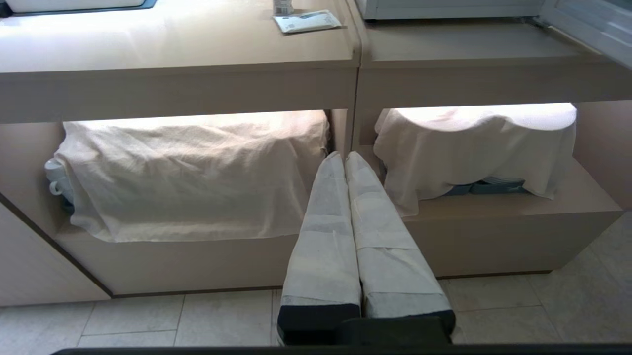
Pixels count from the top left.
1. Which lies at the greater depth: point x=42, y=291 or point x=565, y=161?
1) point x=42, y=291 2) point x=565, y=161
1
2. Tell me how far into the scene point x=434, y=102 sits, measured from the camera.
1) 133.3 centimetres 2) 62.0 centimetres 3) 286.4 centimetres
2
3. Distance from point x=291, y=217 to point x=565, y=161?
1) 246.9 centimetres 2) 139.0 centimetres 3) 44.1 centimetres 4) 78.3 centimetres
4
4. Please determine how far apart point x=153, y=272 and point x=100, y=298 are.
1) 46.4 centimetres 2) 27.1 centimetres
2
